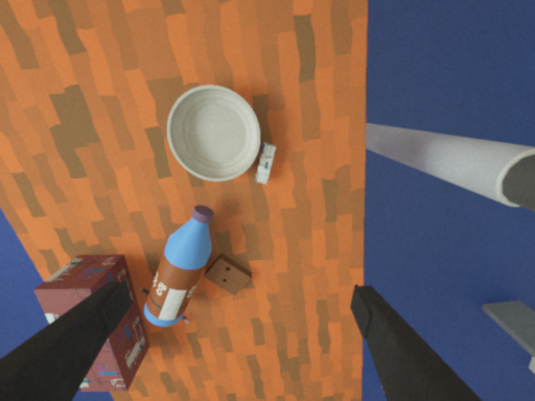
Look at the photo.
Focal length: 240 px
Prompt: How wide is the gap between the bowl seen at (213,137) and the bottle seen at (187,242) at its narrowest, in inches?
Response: 1.8

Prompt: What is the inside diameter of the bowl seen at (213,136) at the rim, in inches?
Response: 4.5

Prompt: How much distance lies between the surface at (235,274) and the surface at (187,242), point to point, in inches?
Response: 4.6

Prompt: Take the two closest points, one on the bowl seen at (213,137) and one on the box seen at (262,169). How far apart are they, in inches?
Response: 0.3

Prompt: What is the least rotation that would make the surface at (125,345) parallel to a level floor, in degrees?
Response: 90

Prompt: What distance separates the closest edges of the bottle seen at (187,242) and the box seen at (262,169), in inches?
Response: 3.1

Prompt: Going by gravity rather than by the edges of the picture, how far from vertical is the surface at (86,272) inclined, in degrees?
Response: 0

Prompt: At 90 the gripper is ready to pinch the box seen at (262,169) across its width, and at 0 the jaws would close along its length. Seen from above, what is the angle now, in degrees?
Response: 78

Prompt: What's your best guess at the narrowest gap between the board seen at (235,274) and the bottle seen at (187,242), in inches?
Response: 0.4

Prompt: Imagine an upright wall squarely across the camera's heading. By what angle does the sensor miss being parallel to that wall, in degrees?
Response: 69

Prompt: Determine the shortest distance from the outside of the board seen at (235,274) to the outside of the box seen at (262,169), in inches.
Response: 5.9

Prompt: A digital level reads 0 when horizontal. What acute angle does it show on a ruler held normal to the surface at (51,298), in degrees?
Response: 90

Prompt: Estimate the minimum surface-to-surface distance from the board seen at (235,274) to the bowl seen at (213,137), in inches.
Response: 5.6

